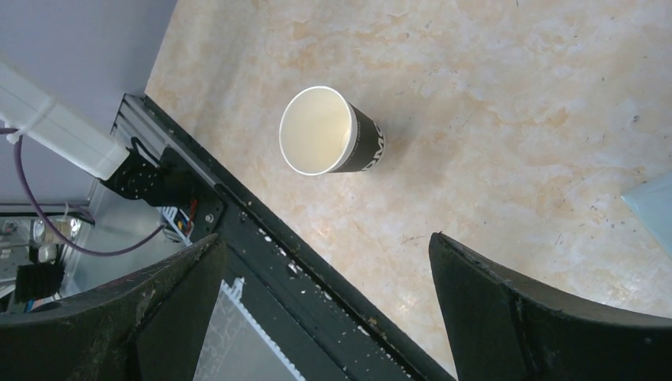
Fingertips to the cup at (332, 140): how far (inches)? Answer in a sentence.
The cup at (332, 140) is located 11.1 inches from the end effector's fingertips.
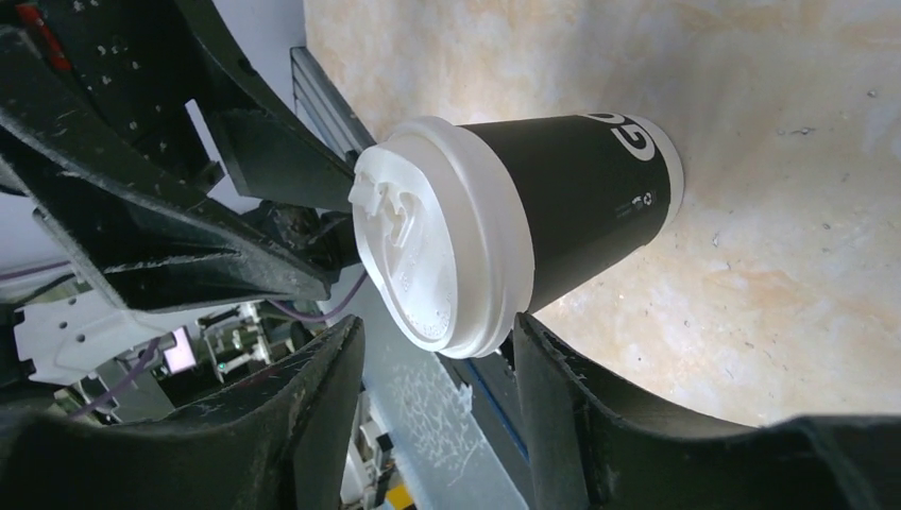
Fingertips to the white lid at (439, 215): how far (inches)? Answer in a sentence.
The white lid at (439, 215) is located 1.4 inches from the end effector's fingertips.
